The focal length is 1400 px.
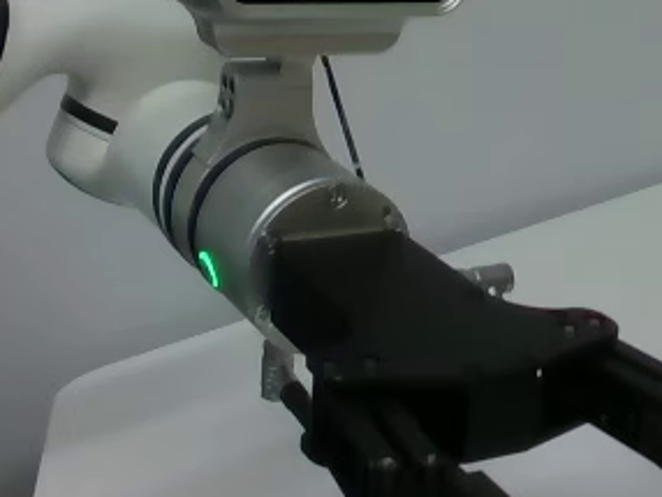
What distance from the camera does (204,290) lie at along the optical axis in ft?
2.86

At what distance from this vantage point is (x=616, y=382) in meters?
0.37

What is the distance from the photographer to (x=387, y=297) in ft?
1.28

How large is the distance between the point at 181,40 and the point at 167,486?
258 millimetres

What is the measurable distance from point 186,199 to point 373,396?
0.12 m

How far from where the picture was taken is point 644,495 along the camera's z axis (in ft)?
1.80

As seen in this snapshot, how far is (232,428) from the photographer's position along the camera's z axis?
0.73 m

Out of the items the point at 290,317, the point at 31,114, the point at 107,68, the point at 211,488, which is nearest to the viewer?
the point at 290,317

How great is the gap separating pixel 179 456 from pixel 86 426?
0.09m

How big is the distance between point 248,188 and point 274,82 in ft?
0.12

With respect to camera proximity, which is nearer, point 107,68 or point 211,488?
point 107,68

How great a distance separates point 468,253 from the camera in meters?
0.88

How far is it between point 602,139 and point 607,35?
69mm

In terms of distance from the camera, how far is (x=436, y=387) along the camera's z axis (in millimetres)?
353

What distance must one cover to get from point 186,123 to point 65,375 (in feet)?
1.44

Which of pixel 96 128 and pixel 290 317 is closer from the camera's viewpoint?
pixel 290 317

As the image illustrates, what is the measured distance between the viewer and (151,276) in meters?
0.88

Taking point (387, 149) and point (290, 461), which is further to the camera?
point (387, 149)

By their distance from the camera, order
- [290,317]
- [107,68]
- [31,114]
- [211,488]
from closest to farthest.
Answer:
[290,317] < [107,68] < [211,488] < [31,114]

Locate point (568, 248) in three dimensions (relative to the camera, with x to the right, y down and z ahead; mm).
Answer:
(142, 0, 834)

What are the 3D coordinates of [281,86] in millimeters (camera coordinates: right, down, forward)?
(-16, -52, 450)

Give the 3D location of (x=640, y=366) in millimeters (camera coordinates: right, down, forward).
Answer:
(81, 31, 368)

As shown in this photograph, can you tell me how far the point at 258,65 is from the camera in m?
0.45
